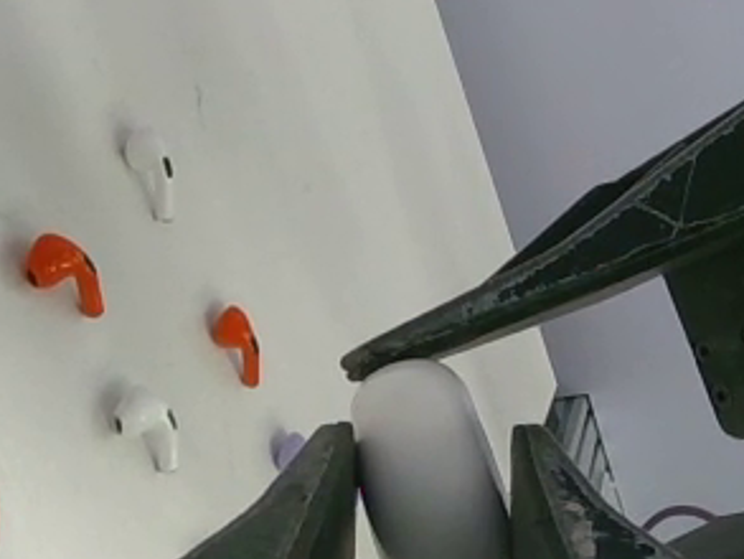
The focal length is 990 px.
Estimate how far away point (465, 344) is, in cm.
16.3
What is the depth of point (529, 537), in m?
0.109
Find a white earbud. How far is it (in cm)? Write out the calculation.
Position in the image: (146, 158)
Opposite edges: (133, 130), (174, 212)
Span in the image = √((174 − 133)² + (212 − 130)²) = 92 px
Actual span ≈ 3.1 cm
Distance from the camera = focal length × actual span ÷ span in the image = 990 × 3.1 ÷ 92 = 33.4 cm
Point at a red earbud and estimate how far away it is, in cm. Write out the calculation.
Position in the image: (57, 260)
Opposite edges: (32, 251), (99, 291)
Span in the image = √((99 − 32)² + (291 − 251)²) = 78 px
Actual span ≈ 2.4 cm
Distance from the camera = focal length × actual span ÷ span in the image = 990 × 2.4 ÷ 78 = 30.5 cm
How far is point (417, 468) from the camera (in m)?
0.140
